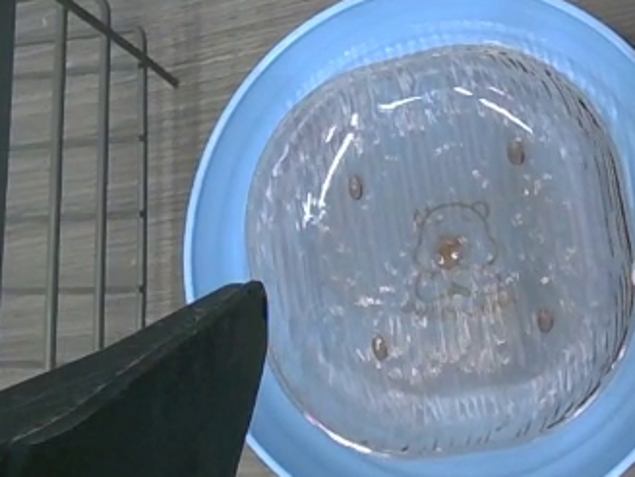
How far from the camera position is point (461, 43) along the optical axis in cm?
30.3

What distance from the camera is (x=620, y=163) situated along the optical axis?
0.27 m

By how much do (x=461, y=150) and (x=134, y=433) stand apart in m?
0.23

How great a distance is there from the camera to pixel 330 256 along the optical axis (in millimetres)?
337

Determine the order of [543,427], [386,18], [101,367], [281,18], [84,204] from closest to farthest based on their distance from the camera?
[101,367] → [543,427] → [386,18] → [281,18] → [84,204]

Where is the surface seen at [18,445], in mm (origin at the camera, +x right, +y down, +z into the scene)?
(-27, 19, 88)

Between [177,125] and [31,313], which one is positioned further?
[31,313]

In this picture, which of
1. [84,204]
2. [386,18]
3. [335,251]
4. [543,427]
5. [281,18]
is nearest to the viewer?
[543,427]

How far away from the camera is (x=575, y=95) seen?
0.922 feet

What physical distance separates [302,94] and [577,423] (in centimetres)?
16.0

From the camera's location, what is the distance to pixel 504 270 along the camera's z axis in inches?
12.12

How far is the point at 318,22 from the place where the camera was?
1.047 feet

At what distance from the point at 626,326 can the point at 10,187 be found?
28.4cm

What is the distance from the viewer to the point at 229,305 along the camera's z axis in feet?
0.46

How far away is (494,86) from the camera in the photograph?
0.30 meters

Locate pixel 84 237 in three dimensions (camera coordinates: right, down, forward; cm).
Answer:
(-9.8, -0.1, 39.8)

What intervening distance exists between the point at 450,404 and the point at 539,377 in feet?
0.12

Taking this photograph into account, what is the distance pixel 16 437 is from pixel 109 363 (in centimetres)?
2.5

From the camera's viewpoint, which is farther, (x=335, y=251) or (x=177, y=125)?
(x=177, y=125)

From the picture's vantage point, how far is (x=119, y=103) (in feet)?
1.29

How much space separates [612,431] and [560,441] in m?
0.02

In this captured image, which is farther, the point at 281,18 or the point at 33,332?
the point at 33,332

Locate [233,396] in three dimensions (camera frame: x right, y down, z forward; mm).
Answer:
(-13, 26, 144)
